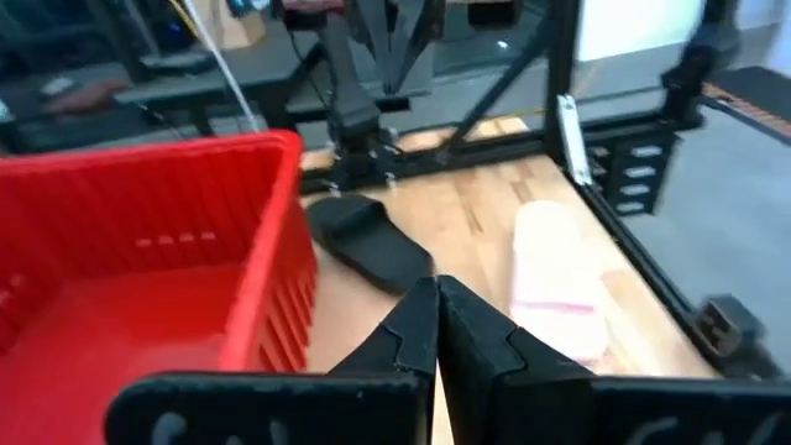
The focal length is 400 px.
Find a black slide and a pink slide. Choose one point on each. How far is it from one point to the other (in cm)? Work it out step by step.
Black slide: at (355, 233), depth ≈ 61.4 cm
Pink slide: at (559, 291), depth ≈ 44.7 cm
Difference in the image plane ≈ 25.4 cm
Depth difference = 61.4 − 44.7 = 16.7 cm
Total distance = √(difference in the image plane² + depth difference²) = √(25.4² + 16.7²) = 30.4 cm
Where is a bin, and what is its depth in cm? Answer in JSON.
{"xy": [157, 260], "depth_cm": 62.2}
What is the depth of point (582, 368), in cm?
6.1
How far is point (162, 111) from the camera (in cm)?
106.1
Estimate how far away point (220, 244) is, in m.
0.61
